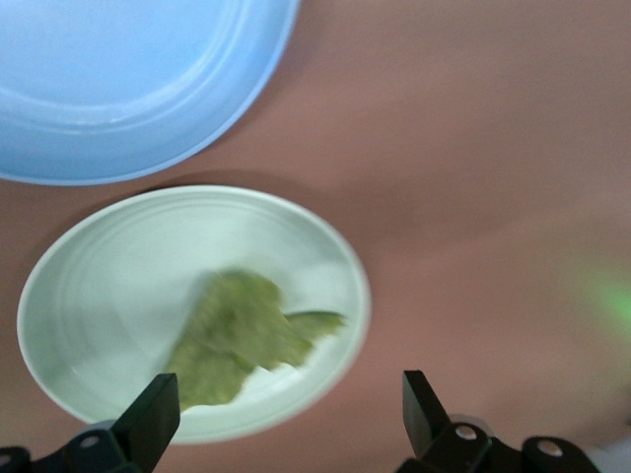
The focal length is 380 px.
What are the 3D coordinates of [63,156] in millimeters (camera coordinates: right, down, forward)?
(-116, -38, 173)

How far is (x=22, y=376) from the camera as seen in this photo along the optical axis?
0.241 meters

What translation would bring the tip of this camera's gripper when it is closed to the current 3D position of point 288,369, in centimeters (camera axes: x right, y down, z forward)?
(-1.0, 3.4, 10.8)

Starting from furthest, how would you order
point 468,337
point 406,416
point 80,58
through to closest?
point 468,337 > point 80,58 > point 406,416

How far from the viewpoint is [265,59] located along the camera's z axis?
0.535 feet

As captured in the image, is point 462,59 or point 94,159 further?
point 462,59

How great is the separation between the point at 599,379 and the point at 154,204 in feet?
1.723

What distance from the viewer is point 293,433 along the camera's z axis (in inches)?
13.61

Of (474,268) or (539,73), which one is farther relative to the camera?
(474,268)

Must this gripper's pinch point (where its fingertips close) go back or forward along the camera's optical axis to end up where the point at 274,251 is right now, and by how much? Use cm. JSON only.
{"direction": "forward", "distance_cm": 6.2}

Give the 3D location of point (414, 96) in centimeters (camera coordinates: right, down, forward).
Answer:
(5.6, -8.2, 21.9)

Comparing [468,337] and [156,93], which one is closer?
[156,93]

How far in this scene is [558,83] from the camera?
0.780ft

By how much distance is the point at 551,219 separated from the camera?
295mm

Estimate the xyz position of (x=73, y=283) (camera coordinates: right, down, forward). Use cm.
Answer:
(-13.6, 2.5, 21.1)

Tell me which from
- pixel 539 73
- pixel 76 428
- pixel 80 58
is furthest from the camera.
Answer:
pixel 76 428

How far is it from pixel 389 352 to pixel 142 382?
19.3 cm

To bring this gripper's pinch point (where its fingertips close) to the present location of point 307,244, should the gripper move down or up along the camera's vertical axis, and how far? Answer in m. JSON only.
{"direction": "up", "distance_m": 0.056}

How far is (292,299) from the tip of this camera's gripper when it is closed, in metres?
0.088

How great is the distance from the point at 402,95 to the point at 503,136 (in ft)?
0.262

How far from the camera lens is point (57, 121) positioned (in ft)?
0.568

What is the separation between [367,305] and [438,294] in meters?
0.060

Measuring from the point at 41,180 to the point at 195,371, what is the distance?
14.3cm

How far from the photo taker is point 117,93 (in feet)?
0.557

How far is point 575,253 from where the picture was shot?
0.323 meters

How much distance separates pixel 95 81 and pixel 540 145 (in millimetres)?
267

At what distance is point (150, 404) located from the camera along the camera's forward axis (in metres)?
0.124
